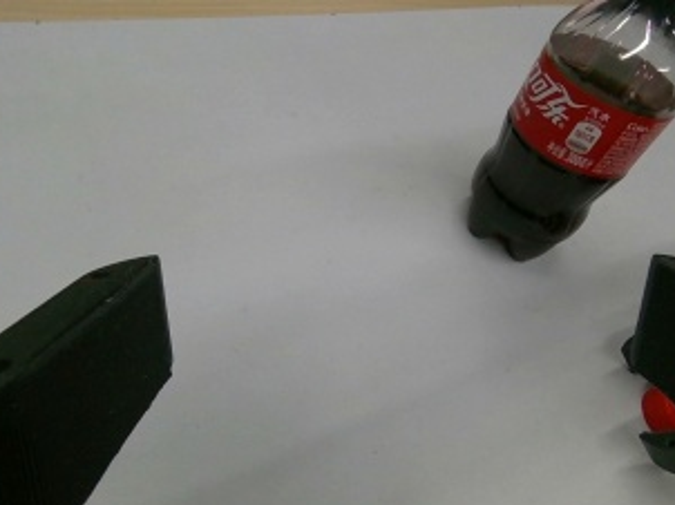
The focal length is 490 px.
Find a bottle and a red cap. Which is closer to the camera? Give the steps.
Bottle: at (611, 81), depth: about 18.7 cm
Red cap: at (667, 418), depth: about 21.3 cm
Depths: 18.7 < 21.3
Closer to the camera: bottle
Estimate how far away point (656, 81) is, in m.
0.187
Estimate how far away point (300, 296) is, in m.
0.219
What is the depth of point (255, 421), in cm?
18.2
